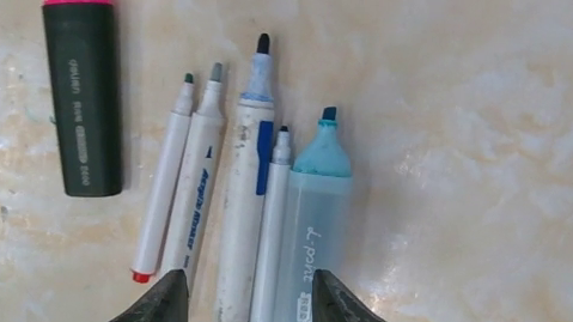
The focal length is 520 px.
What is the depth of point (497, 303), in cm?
20.3
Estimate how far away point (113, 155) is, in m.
0.20
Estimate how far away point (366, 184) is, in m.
0.20
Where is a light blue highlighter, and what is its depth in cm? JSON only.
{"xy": [314, 230], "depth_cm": 19.4}
